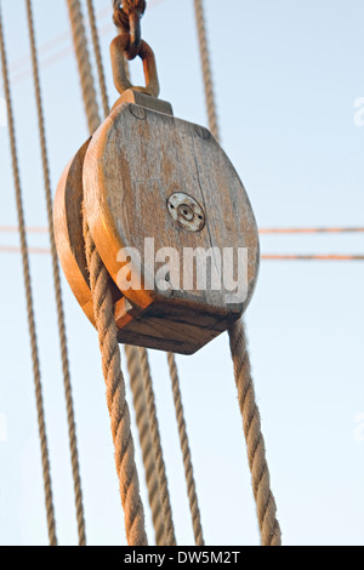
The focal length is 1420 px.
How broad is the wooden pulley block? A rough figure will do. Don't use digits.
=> twenty-one centimetres
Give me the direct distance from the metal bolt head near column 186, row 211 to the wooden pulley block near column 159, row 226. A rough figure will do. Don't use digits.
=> five centimetres
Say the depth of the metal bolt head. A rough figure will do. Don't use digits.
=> one hundred fifty-two centimetres
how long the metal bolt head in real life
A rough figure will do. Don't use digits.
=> five centimetres
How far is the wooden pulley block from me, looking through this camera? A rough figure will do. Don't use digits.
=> one hundred forty-nine centimetres
